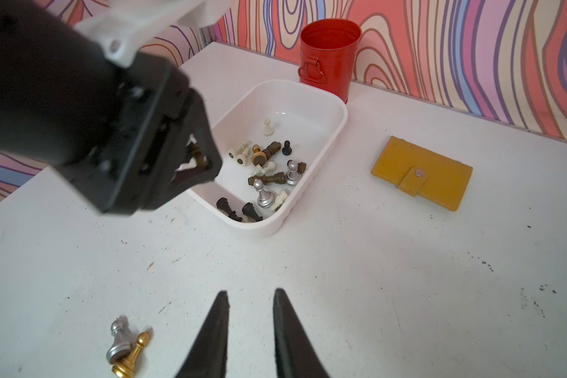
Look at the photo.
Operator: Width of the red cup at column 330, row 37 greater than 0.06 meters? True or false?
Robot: True
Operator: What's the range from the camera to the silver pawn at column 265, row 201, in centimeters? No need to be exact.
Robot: 34 centimeters
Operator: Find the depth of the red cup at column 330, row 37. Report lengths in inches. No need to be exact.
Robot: 16 inches
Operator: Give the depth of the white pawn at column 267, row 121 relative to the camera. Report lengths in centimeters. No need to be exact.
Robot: 42 centimeters
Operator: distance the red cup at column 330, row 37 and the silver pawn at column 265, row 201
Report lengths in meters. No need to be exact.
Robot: 0.30 meters
